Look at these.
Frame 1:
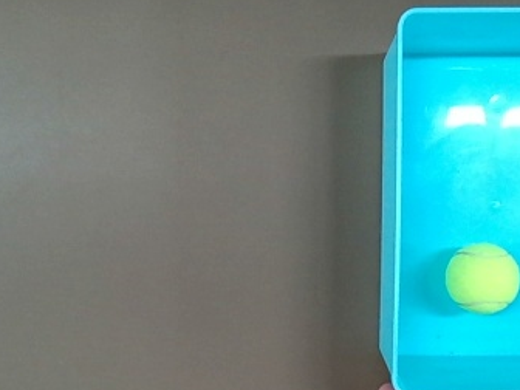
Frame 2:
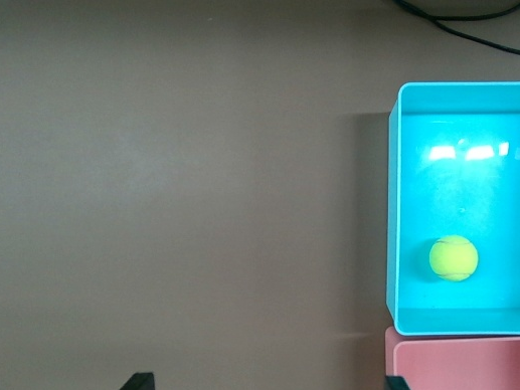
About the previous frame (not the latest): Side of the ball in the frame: right.
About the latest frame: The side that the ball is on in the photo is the right.
